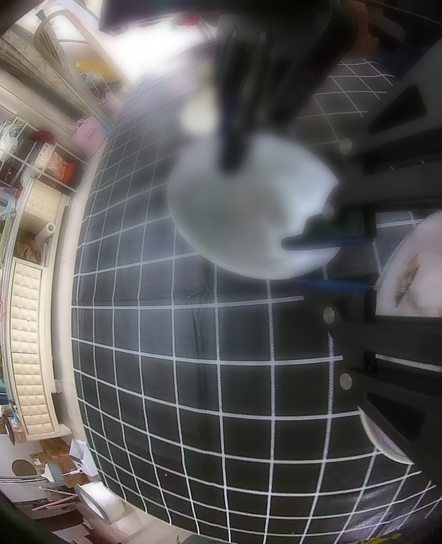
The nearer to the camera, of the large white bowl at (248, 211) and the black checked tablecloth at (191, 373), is the large white bowl.
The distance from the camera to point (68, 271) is 103 cm.
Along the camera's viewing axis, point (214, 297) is 18 cm out.
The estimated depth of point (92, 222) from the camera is 29 cm.
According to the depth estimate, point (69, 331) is 93 cm from the camera.
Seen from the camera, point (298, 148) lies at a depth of 12 cm.
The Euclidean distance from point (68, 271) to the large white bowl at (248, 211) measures 128 cm.
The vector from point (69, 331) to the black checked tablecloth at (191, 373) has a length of 112 cm.
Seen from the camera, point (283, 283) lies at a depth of 16 cm.
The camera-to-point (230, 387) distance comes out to 16 cm.
